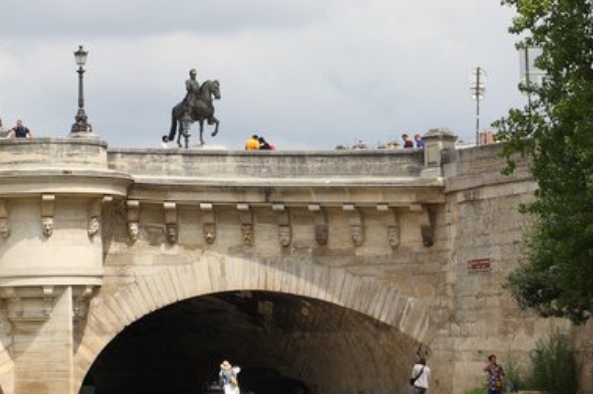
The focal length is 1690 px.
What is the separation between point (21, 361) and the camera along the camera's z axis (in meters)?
34.7

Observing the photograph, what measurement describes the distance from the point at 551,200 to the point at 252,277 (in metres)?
9.34

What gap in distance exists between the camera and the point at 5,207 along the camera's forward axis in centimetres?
3447

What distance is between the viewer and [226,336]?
44559mm

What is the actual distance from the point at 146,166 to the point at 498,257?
787cm

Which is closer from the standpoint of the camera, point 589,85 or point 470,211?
point 589,85

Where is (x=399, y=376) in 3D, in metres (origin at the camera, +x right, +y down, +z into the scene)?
(2.37, 4.12, 39.34)

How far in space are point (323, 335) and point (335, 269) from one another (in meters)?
3.61

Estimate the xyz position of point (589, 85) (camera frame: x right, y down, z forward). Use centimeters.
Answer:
(470, -181, 2743)

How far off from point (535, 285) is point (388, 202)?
5240mm

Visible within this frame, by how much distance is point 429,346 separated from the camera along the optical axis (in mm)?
38247

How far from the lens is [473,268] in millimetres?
37498

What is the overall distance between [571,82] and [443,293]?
10.9 meters

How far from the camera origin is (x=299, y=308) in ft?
134

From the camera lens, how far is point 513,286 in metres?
34.7

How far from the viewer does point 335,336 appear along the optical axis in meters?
40.7

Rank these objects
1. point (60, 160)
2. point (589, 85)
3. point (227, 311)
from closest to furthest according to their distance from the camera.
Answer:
point (589, 85) → point (60, 160) → point (227, 311)

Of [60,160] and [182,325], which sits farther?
[182,325]

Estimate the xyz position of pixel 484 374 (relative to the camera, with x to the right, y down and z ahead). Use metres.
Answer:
(4.03, 3.81, 36.83)

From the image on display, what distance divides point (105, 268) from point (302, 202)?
15.4 feet

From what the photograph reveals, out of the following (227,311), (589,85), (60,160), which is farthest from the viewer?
(227,311)

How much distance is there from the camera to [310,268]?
124 ft

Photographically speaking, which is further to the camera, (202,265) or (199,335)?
(199,335)
